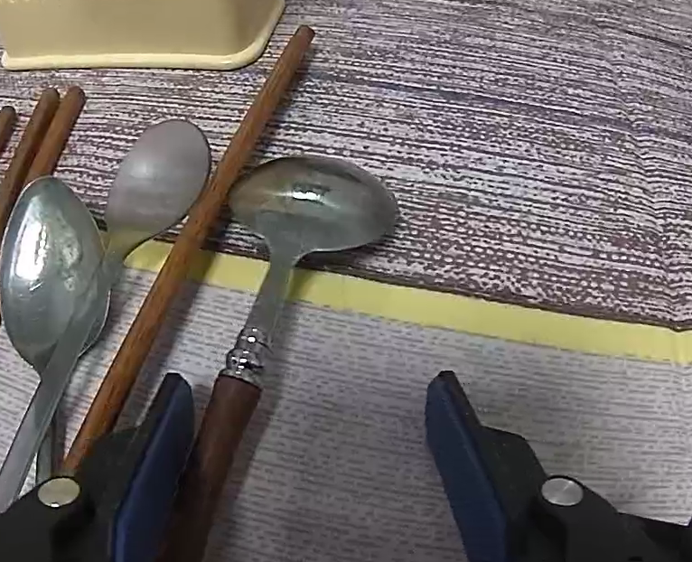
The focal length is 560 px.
> Which is the closer of the two, the point at column 422, row 473 or the point at column 457, row 291?
The point at column 422, row 473.
> Would you say the point at column 210, row 558 or the wooden-handled spoon seen at column 282, row 276 is farther from the camera?
The wooden-handled spoon seen at column 282, row 276.
> the camera and the point at column 664, row 402 more than 3.4in apart?
Yes.
> Tell me which of the point at column 103, row 141 and the point at column 407, row 374 sits nearer to the lens.
The point at column 407, row 374.
> Checking: how far is the point at column 331, row 184 from my camera right now? A rough figure will do.
6in.
